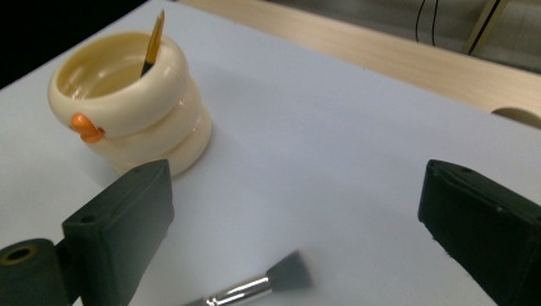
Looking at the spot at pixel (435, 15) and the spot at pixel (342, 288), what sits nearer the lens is the spot at pixel (342, 288).
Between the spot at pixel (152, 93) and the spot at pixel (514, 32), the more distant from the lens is the spot at pixel (514, 32).
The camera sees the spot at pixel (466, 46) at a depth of 1224 mm.
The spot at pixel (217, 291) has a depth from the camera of 194 mm.
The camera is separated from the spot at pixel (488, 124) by 246 mm.
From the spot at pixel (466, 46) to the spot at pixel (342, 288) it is 1441 mm.
